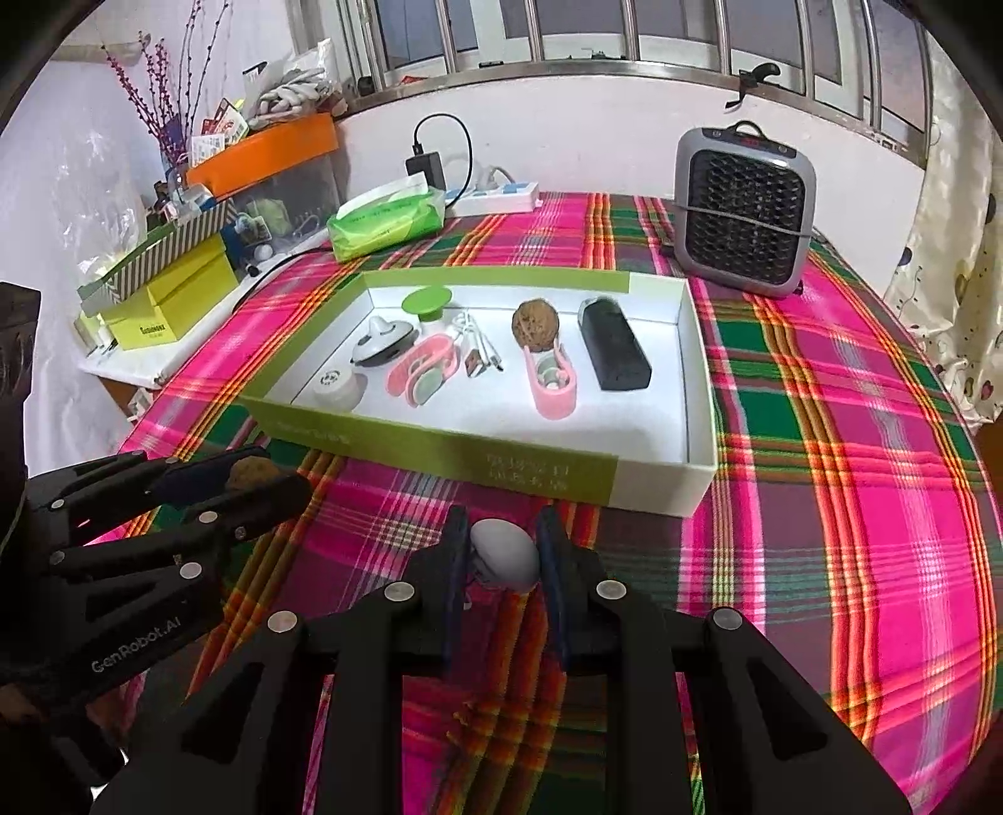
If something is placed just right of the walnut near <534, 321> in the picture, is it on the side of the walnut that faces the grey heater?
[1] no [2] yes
[2]
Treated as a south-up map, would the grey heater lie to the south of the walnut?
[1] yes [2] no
[1]
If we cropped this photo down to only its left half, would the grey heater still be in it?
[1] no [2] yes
[1]
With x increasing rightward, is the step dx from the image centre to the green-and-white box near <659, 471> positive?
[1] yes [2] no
[1]
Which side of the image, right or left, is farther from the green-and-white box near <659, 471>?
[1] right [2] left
[2]
